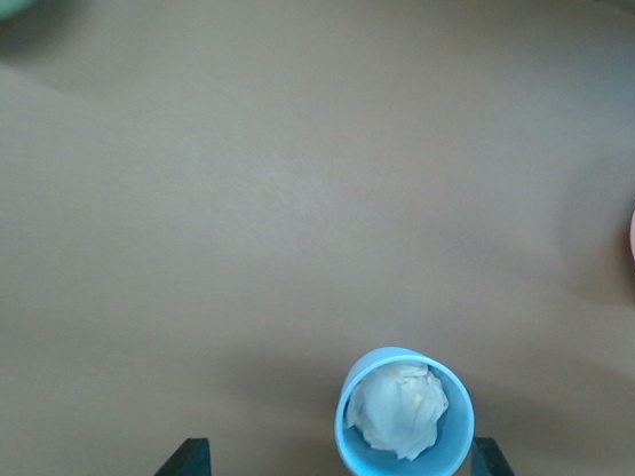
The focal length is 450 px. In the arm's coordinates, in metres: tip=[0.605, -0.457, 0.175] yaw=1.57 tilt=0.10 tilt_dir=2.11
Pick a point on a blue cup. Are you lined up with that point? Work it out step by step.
Blue cup: pixel (378, 468)
Spot straight below the gripper: (336, 351)
Offset right in the image ≈ 0.023 m
Offset up in the image ≈ -0.061 m
Image right, in the arm's axes = (cos(yaw), sin(yaw)) = (cos(1.57), sin(1.57)) = (0.001, 1.000)
Image up, in the arm's axes = (-sin(yaw), cos(yaw)) = (-1.000, 0.001)
Move = offset right × image right + offset up × image up = 0.023 × (0.001, 1.000) + (-0.061) × (-1.000, 0.001) = (0.061, 0.023) m
Target = tip + move = (0.605, -0.457) + (0.061, 0.023) = (0.666, -0.434) m
Length of the move = √(0.061² + 0.023²) = 0.065 m
Lined up (within 0.02 m)? 0.065 ≥ 0.02, so no
